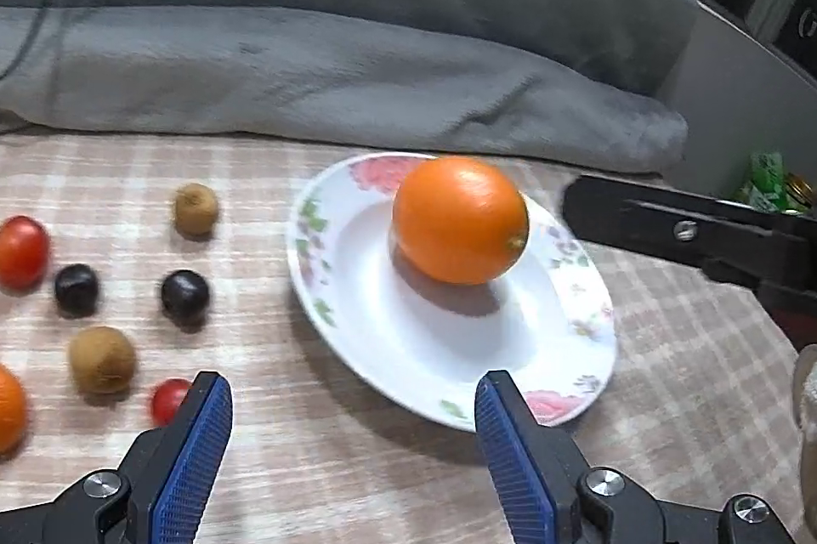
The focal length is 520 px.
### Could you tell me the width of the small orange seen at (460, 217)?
6.5 cm.

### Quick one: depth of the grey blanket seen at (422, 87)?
36.6 cm.

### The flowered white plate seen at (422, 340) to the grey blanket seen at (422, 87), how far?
20.1 cm.

